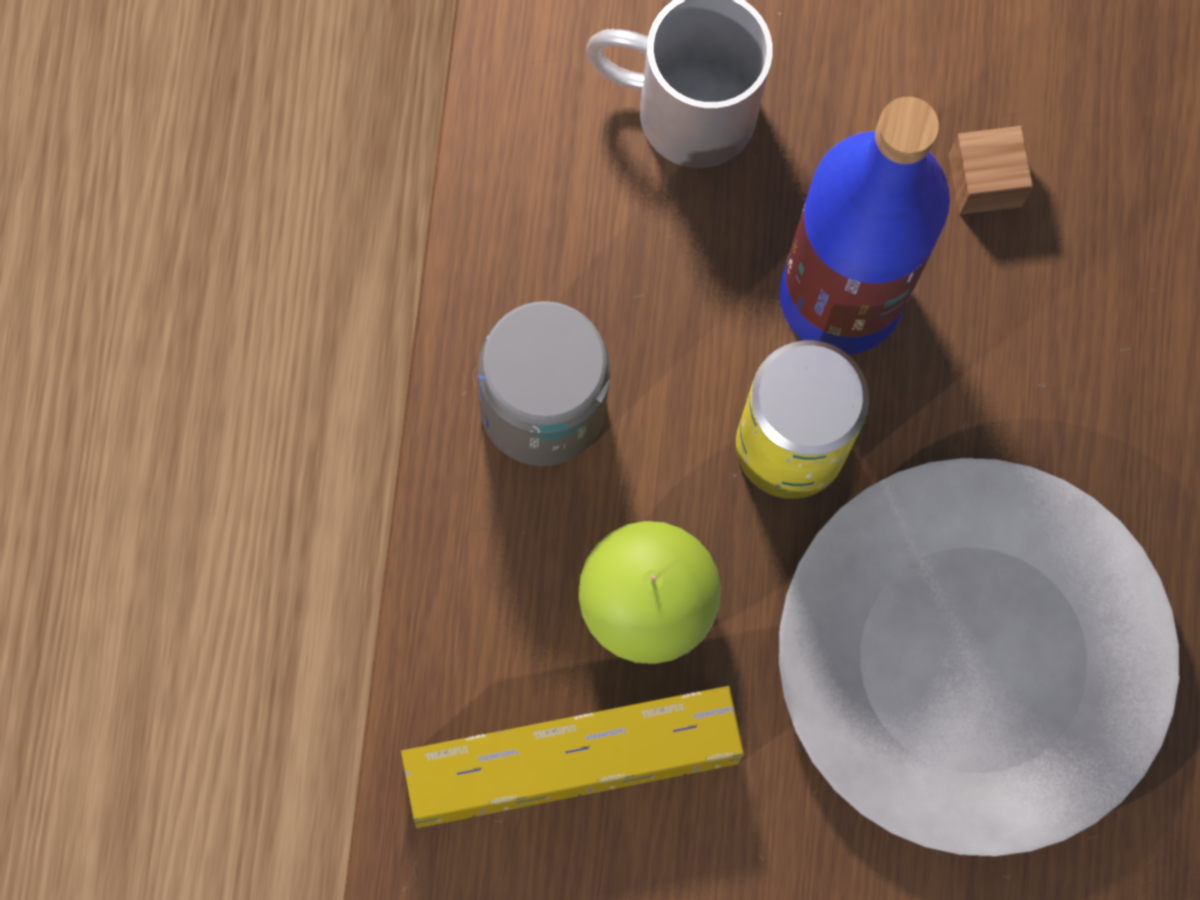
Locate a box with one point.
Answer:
(572, 757)

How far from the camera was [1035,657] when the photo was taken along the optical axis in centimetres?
169.0

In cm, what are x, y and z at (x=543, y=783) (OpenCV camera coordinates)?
(-3.2, 18.8, 162.2)

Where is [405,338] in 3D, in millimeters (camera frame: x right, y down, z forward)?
(-174, -100, 2575)

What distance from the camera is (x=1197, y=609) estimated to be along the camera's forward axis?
5.591ft

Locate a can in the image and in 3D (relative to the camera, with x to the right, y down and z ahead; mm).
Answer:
(801, 419), at (112, -17, 1598)

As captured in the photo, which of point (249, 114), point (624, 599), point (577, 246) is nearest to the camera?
point (624, 599)

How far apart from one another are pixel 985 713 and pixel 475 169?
450 mm

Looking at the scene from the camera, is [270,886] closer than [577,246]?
No

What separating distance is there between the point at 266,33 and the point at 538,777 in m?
1.195

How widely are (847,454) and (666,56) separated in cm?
27.7

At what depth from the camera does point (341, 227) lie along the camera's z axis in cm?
259.8

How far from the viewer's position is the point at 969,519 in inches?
67.04

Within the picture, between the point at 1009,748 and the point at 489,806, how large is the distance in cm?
30.7

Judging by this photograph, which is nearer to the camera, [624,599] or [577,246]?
[624,599]

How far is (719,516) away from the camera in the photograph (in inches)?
67.26

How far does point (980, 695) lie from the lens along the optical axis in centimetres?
168.4

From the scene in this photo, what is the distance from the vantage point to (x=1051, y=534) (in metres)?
1.700

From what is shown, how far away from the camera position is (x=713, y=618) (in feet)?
5.402
